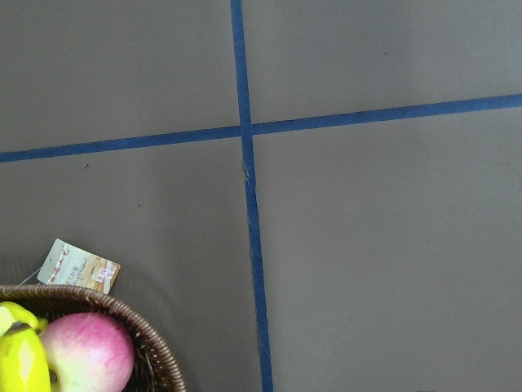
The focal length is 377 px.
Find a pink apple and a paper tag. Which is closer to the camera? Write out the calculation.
Pink apple: pixel (89, 352), depth ~ 29.6 cm
Paper tag: pixel (78, 265), depth ~ 36.1 cm
Compare the depths: 29.6 < 36.1
Answer: pink apple
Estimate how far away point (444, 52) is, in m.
0.32
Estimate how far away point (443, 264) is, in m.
0.33
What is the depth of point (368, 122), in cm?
33.0
